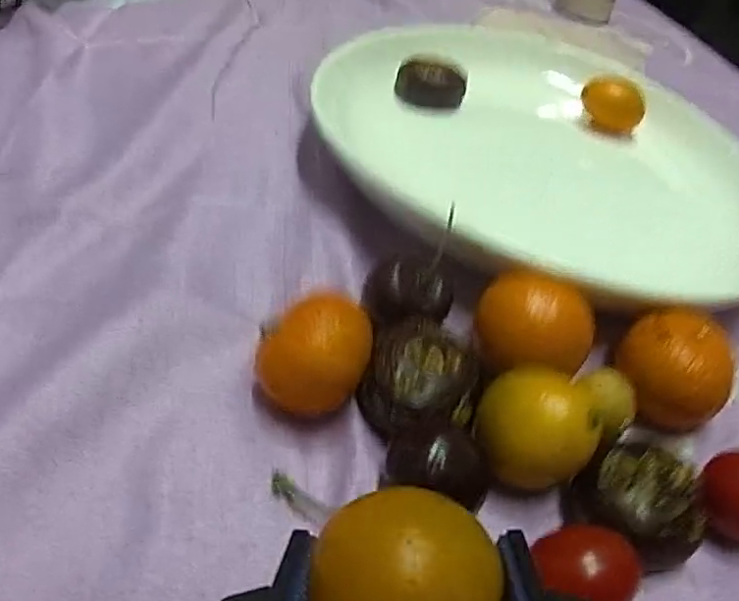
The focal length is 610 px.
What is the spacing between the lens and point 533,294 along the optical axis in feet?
0.606

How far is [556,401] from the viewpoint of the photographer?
0.520ft

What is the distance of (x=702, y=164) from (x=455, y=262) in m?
0.200

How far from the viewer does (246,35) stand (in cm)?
39.9

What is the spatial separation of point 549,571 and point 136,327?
0.151 meters

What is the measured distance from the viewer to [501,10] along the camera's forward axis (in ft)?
1.754

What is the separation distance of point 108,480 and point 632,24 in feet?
2.210

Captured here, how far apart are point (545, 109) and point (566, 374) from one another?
22.8 cm

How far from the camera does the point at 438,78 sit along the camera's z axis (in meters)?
0.318

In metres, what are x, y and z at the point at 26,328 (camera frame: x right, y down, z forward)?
(-0.123, 0.006, 0.192)

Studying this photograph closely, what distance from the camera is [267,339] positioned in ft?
0.563

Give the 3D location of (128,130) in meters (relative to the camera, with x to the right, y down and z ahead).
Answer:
(-0.126, -0.092, 0.290)

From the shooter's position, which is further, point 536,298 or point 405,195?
point 405,195

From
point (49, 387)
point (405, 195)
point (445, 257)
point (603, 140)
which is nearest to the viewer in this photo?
point (49, 387)

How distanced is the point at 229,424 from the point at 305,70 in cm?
26.4

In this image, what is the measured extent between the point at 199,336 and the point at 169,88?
198 millimetres

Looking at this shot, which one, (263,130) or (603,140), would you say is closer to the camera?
(263,130)

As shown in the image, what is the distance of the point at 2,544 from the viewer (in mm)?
135

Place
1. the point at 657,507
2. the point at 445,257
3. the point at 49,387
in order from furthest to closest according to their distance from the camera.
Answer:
1. the point at 445,257
2. the point at 49,387
3. the point at 657,507

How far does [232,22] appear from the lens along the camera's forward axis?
16.44 inches

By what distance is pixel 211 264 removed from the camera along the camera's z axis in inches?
8.83

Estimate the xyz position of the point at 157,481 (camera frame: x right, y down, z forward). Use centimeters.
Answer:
(-6.1, 5.0, 15.9)

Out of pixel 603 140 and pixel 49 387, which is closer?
pixel 49 387
